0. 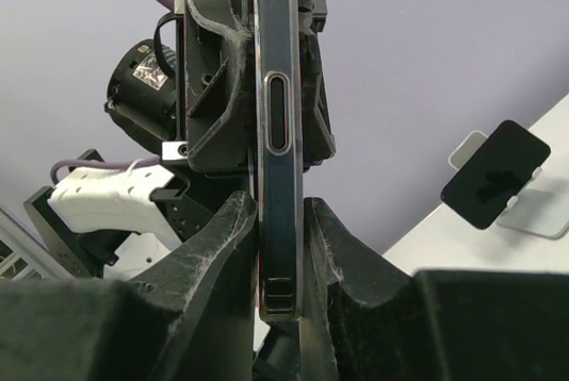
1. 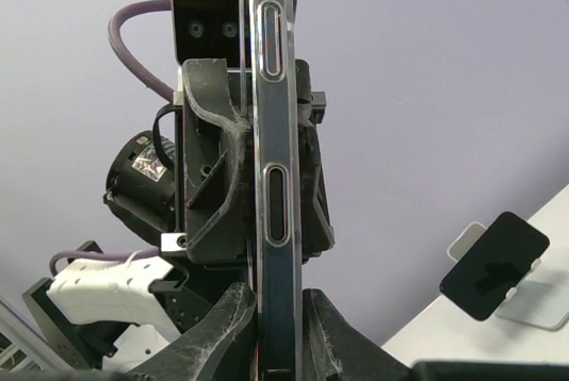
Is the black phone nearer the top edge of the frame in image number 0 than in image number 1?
Yes
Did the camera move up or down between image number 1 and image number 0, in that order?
Down
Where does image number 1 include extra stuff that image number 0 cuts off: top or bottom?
Top
